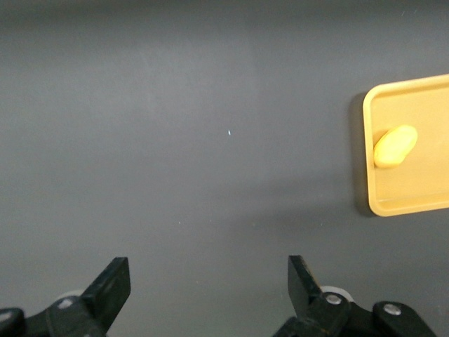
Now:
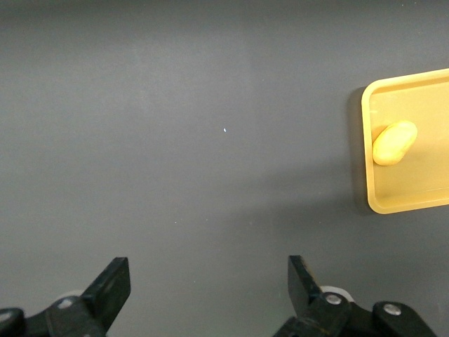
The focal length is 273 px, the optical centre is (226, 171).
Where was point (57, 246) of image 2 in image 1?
[62, 245]
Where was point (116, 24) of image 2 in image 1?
[125, 28]
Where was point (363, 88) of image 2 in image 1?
[364, 93]
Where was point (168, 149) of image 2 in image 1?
[173, 151]
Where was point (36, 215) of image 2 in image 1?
[42, 214]
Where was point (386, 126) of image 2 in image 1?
[387, 130]
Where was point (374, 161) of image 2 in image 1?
[375, 164]
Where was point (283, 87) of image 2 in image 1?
[286, 91]
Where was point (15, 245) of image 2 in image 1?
[22, 243]
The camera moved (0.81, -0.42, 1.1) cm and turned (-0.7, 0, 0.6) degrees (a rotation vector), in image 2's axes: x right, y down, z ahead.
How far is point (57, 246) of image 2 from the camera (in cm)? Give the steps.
In image 1: (62, 245)
Lens distortion: small
Corrected for the turn = (62, 245) rotated by (0.7, 0, -0.6) degrees = (63, 243)
Parallax in x = 63 - 57 = 6 px, too small to triangulate
Depth by eye: about 58.7 cm
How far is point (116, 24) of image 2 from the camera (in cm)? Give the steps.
In image 1: (125, 28)
Lens distortion: small
Corrected for the turn = (125, 28) rotated by (0.7, 0, -0.6) degrees = (123, 25)
Parallax in x = 123 - 116 = 7 px, too small to triangulate
Depth by eye: about 50.7 cm
